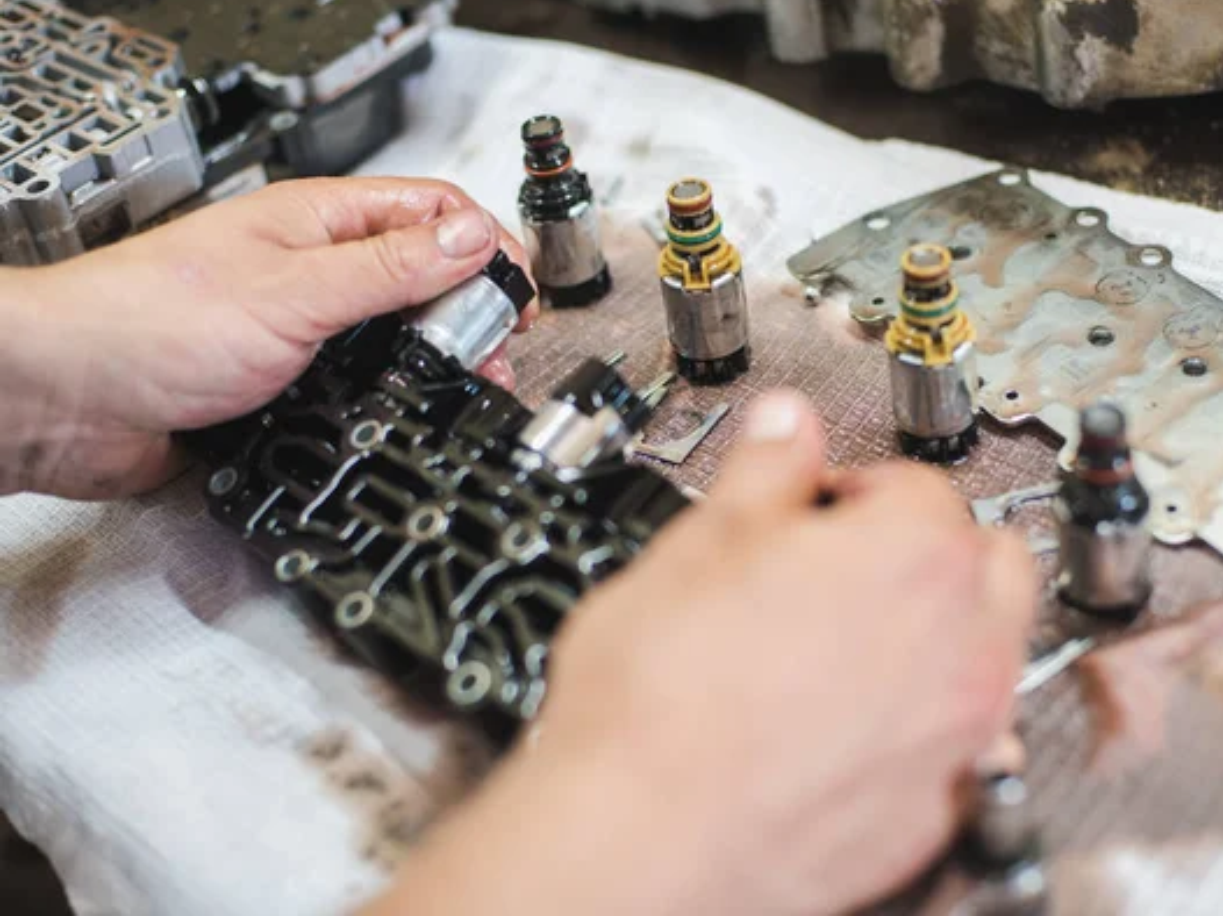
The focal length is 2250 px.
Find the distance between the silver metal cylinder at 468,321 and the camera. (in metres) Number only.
0.670
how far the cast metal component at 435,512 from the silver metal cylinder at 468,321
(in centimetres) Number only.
7.9
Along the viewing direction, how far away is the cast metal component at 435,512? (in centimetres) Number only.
61.4
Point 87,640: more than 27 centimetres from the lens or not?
yes
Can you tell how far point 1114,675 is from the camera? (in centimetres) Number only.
60.1
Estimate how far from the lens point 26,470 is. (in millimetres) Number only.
656
